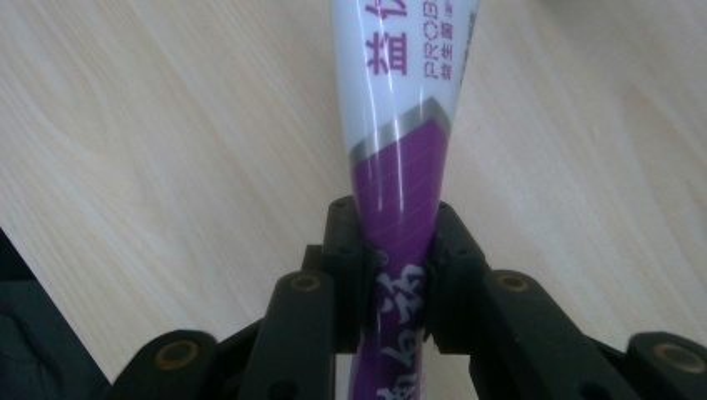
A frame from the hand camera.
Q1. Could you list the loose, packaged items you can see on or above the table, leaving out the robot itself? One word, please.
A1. Tube

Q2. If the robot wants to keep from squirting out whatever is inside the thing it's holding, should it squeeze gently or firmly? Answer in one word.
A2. Gently

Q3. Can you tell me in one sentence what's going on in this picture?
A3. A black two-jaw gripper is holding a purple and white tube with Chinese lettering above a light wood-grain surface.

Q4. Can you tell how far the toothpaste tube at (404,125) is from the camera, in centimetres? Number only.
A4. 7.6

